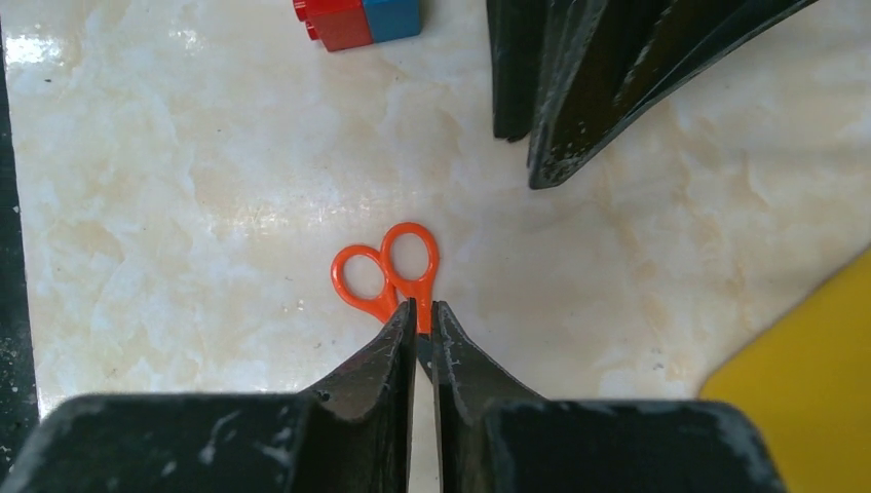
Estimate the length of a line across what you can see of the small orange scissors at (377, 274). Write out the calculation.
Actual size ≈ 4.3 cm
Edges: (331, 269), (433, 282)
Apparent size = √((433 − 331)² + (282 − 269)²) = 103 px
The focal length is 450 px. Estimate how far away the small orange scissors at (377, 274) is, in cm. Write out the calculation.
Depth = focal length × actual size / apparent size = 450 × 4.3 / 103 = 18.8 cm
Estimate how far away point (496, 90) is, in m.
0.17
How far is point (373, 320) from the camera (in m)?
0.19
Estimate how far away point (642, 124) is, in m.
0.19
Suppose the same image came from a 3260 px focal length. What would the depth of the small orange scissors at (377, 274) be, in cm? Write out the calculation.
Depth = focal length × actual size / apparent size = 3260 × 4.3 / 103 = 136.1 cm
